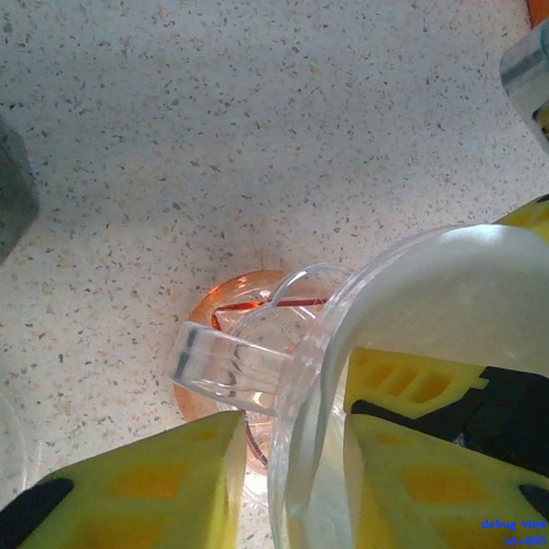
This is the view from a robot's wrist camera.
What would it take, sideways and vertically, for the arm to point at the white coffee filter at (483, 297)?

right: 5.2 centimetres and up: 1.1 centimetres

